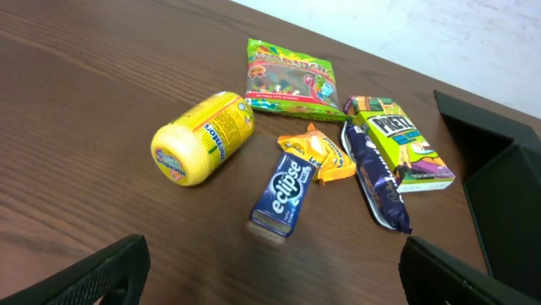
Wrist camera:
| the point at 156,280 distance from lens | 19.7 centimeters |
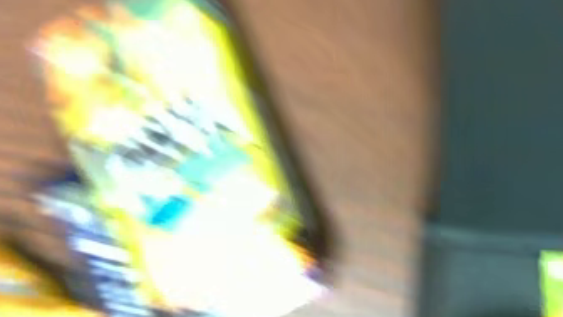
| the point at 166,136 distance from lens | 24.3 centimeters |
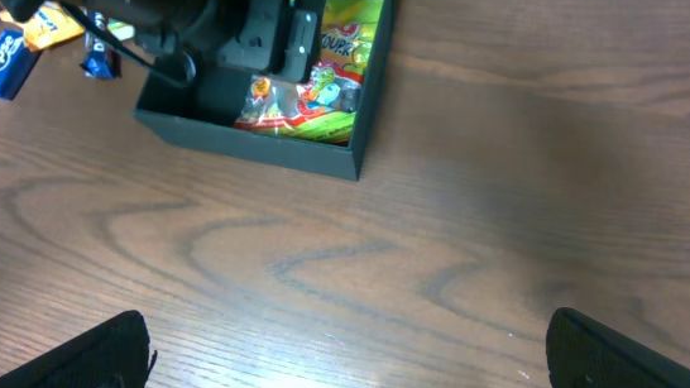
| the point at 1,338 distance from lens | 38.2 centimeters |
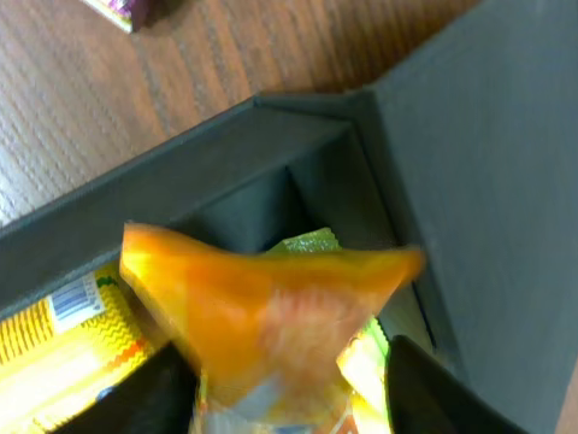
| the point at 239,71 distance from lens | 15.1 centimeters |
